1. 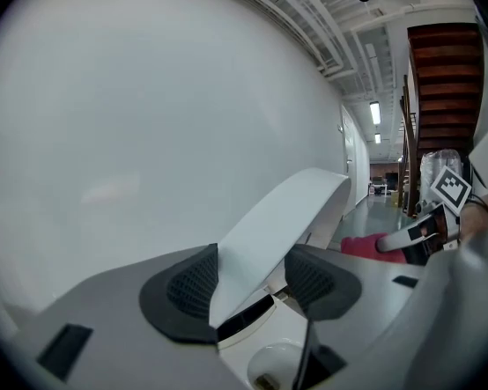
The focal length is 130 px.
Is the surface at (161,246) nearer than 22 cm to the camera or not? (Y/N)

N

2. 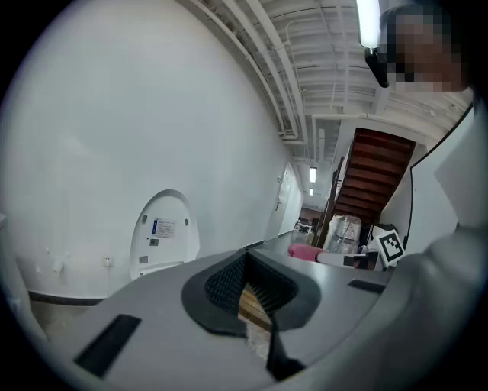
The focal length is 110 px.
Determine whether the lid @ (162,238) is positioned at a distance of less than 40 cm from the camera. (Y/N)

N

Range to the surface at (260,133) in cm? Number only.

149.1

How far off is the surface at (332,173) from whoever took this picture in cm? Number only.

298.8

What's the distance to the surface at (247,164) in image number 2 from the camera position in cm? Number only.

138.3

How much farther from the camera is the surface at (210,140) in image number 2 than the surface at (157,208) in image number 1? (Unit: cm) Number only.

44.4

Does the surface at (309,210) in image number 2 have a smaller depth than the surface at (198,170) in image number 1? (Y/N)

N

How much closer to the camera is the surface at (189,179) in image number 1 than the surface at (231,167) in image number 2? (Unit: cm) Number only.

66.2

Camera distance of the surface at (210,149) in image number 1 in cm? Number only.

54.0

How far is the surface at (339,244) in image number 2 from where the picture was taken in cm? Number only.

162.0

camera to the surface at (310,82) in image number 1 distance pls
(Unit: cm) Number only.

104.6

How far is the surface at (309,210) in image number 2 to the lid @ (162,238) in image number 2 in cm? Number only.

568.0

